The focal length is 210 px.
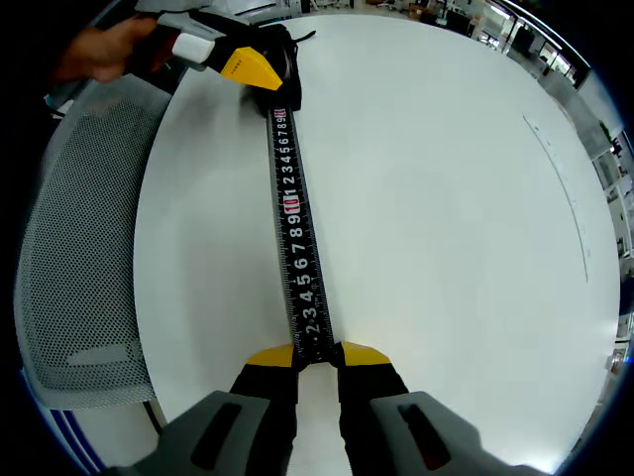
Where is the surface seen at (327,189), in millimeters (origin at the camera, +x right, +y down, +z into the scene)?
(5, -41, 150)

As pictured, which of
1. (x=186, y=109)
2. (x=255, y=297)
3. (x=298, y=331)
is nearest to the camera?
(x=298, y=331)

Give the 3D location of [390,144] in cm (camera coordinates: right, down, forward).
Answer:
(6.0, -8.6, 15.7)

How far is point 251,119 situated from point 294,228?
0.447ft

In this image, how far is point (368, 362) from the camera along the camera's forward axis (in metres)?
0.081

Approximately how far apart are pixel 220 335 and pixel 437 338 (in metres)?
0.154

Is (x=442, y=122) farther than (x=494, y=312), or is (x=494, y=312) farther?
(x=442, y=122)

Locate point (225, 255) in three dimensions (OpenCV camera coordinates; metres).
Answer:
(-0.070, 0.007, 0.143)

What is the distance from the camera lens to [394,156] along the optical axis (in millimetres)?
154

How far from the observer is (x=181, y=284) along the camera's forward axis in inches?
5.50

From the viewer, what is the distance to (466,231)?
0.447 feet

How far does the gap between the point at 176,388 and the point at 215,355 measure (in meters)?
0.065

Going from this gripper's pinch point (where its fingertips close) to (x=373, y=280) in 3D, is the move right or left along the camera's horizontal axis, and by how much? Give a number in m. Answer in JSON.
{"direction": "right", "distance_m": 0.031}

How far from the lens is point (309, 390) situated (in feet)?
0.385

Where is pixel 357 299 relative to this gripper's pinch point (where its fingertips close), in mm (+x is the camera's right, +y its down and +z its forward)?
(20, -27, 5)

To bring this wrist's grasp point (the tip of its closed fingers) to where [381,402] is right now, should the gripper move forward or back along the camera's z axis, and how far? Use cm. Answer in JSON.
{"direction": "back", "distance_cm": 7.2}

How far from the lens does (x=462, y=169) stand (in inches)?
5.88

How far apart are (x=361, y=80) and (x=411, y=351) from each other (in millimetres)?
268

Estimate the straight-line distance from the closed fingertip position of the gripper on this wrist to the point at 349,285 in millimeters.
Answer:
40

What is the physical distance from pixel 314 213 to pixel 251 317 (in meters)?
0.085

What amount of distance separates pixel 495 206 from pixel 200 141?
11.71 inches

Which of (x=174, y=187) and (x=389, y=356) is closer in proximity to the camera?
(x=389, y=356)

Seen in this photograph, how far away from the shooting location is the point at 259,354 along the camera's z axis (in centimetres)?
8.9

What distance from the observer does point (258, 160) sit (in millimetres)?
161

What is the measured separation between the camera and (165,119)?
0.648 feet

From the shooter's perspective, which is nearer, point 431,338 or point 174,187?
point 431,338

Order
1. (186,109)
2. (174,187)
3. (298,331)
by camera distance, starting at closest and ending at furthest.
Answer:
(298,331) → (174,187) → (186,109)
